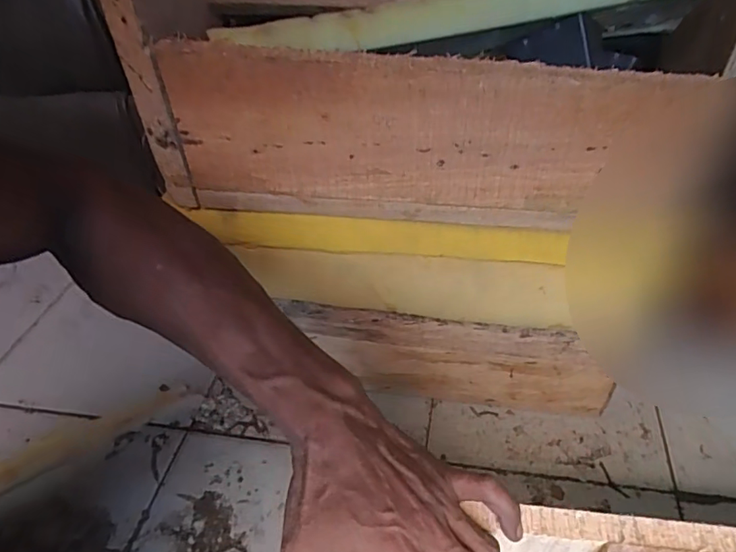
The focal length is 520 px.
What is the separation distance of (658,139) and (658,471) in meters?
0.42

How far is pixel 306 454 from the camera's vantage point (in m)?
0.31

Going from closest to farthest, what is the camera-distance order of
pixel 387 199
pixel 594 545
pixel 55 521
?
1. pixel 594 545
2. pixel 387 199
3. pixel 55 521

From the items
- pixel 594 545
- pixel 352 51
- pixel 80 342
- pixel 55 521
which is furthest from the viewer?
pixel 80 342

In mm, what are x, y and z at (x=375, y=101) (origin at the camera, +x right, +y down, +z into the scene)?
(7, -139, 418)

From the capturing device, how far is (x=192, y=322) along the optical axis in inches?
13.44

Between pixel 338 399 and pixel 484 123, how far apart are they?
9.78 inches

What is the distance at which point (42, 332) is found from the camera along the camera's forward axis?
74.5 centimetres

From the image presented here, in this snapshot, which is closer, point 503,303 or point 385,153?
point 385,153

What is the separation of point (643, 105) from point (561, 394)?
36.9 cm

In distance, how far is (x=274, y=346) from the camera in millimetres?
342

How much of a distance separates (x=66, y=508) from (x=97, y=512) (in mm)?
30

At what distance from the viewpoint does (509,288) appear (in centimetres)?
51.3

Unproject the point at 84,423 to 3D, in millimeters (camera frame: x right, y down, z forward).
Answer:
(-333, 175, 668)

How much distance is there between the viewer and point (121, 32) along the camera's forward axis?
0.41 m

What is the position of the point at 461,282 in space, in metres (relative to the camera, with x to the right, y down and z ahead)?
(0.096, 0.006, 0.521)

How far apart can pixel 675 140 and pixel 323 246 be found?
33.3 centimetres

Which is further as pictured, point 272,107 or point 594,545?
point 272,107

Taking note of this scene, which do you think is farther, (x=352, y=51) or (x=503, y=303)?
(x=503, y=303)

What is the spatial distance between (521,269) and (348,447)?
0.891 ft

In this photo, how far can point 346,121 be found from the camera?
1.420ft

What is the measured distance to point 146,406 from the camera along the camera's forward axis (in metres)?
0.69

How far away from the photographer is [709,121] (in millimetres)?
396
